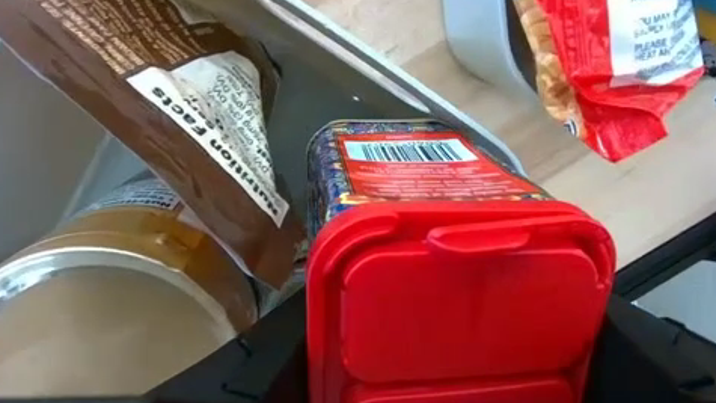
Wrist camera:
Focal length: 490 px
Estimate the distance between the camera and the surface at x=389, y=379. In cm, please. Approximately 6.9 cm
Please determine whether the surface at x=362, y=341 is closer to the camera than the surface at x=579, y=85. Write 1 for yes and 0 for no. 1
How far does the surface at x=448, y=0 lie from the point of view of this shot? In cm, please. Approximately 19.1 cm
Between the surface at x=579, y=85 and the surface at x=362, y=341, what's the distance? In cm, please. Approximately 7.3 cm
